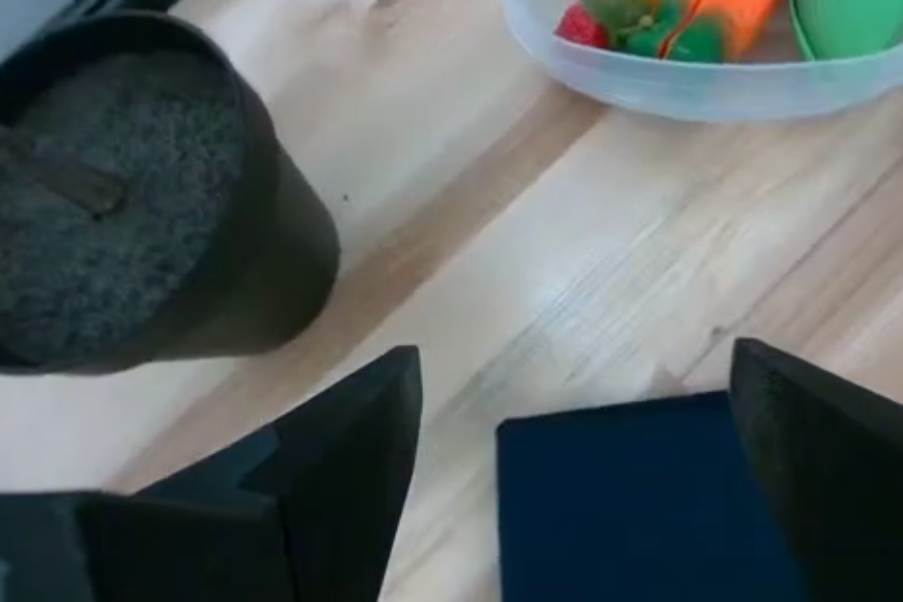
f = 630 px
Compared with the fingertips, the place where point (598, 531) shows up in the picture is lower.
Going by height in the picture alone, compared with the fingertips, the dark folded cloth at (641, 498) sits lower.
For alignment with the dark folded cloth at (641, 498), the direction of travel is right.
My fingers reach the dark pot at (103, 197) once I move 14 centimetres to the left, 1 centimetre up and 10 centimetres forward.
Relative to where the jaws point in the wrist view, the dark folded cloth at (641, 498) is 10 centimetres down.
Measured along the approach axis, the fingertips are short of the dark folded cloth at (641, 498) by 8 centimetres.
